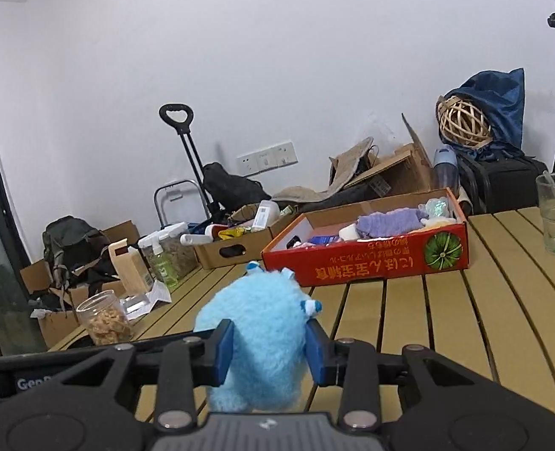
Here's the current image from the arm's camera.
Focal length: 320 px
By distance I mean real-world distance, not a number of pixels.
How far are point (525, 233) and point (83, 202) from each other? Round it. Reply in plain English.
2.08 m
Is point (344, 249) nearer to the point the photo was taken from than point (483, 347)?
no
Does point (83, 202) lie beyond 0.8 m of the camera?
yes
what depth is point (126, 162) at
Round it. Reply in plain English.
It's roughly 1.52 m from the lens.
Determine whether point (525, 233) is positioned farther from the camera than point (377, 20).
no
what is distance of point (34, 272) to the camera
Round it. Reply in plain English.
Around 1.46 m.
